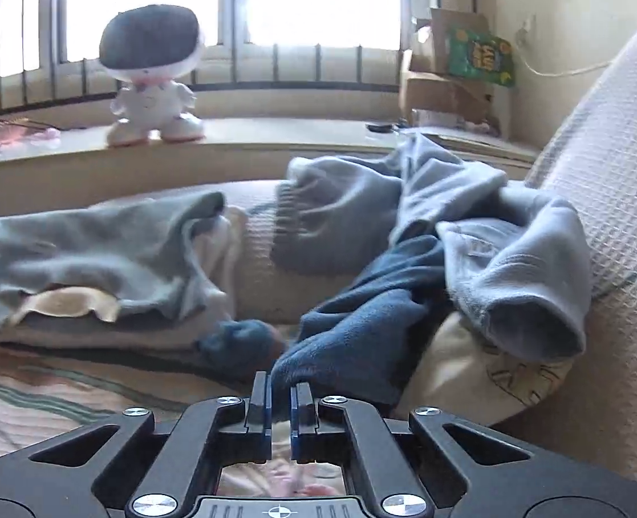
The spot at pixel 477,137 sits 913 millimetres from the camera.
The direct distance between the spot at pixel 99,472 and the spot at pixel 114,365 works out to 315 millimetres.
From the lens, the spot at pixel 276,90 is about 1172 millimetres away.
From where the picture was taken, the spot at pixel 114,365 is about 334 millimetres away.
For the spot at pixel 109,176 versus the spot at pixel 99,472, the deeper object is the spot at pixel 109,176.
